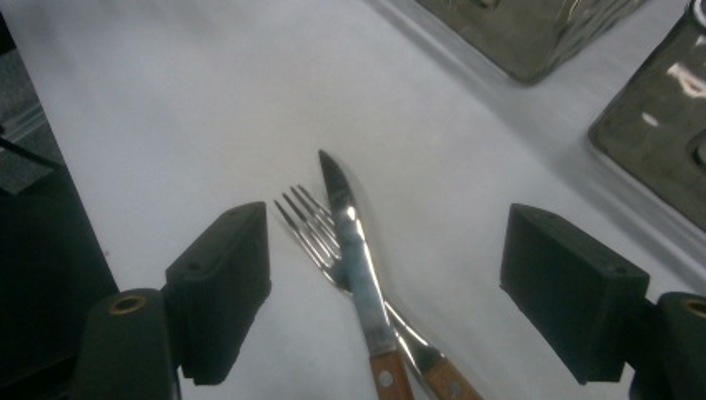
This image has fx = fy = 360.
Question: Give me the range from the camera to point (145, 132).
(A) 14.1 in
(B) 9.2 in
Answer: B

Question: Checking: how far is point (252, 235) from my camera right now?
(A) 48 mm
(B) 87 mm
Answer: B

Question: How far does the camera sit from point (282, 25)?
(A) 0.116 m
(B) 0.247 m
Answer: B

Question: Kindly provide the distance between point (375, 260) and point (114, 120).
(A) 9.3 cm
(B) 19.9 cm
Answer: B

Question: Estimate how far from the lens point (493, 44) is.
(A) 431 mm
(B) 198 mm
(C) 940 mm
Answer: B

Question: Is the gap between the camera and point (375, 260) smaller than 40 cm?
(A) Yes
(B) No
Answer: A

